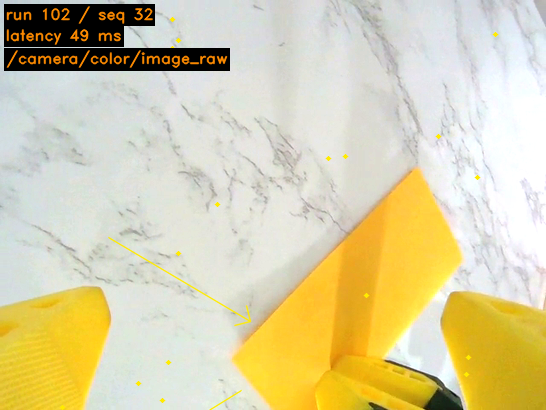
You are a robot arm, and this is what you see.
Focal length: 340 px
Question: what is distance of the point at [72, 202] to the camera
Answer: 15.2 cm

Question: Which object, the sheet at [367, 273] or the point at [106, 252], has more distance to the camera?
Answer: the sheet at [367, 273]

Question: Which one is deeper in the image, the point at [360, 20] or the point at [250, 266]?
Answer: the point at [360, 20]

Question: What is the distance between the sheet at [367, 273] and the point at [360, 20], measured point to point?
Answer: 18.1 cm

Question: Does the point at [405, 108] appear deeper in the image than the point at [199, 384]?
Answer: yes

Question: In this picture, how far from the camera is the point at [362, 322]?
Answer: 24.0 cm

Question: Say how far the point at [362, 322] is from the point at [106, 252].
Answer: 17.7 cm

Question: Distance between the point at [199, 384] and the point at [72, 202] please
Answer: 11.7 cm

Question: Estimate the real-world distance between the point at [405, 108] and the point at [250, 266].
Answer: 17.3 cm

